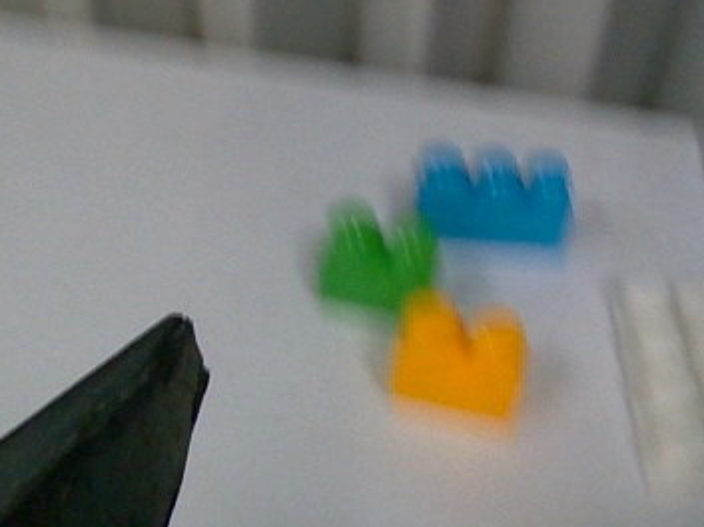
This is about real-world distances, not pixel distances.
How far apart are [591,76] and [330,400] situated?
1.266 feet

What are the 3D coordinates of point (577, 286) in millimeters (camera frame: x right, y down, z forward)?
(137, 14, 475)

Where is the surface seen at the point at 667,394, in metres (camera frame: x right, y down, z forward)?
(0.160, 0.066, 0.393)

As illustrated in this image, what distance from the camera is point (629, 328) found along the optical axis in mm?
446

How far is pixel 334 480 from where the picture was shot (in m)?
0.38

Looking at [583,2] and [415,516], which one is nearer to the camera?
[415,516]

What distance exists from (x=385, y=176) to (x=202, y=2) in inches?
10.22

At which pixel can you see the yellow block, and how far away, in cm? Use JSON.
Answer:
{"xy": [457, 356], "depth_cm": 38.1}

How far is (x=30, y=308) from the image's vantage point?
0.46m

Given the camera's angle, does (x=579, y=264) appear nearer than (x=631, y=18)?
Yes

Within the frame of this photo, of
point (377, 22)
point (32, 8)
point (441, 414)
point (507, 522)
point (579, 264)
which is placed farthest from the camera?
point (32, 8)

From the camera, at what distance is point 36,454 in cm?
7.7

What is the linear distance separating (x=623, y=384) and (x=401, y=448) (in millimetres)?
129

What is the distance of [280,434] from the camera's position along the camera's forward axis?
0.40 meters

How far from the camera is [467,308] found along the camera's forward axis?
0.46 metres

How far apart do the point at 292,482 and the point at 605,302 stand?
0.21m

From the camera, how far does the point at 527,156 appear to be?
0.58 m

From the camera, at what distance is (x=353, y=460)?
389 mm
